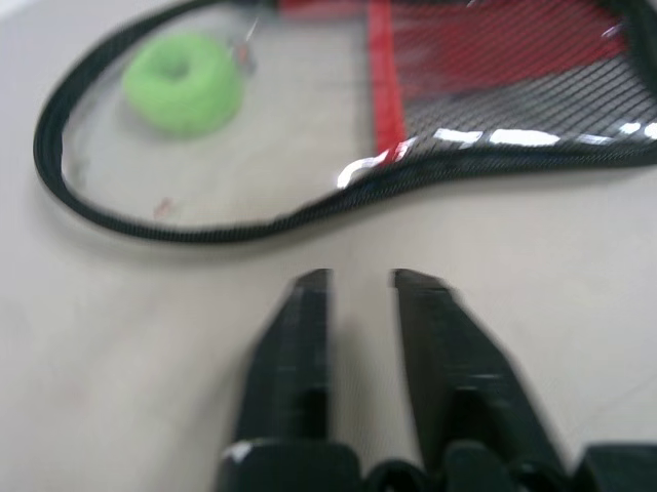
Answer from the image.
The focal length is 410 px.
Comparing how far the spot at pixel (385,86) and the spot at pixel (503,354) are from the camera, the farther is the spot at pixel (385,86).
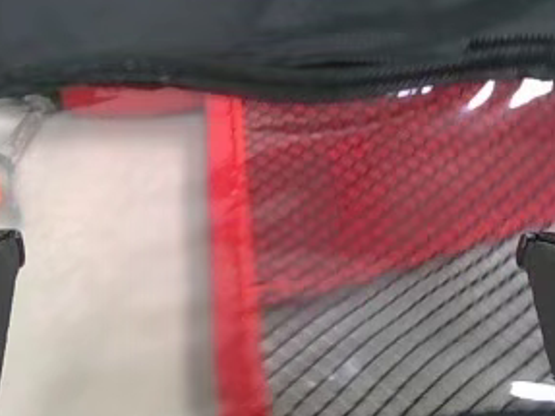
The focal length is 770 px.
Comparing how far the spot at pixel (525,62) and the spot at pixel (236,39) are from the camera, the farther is the spot at pixel (236,39).
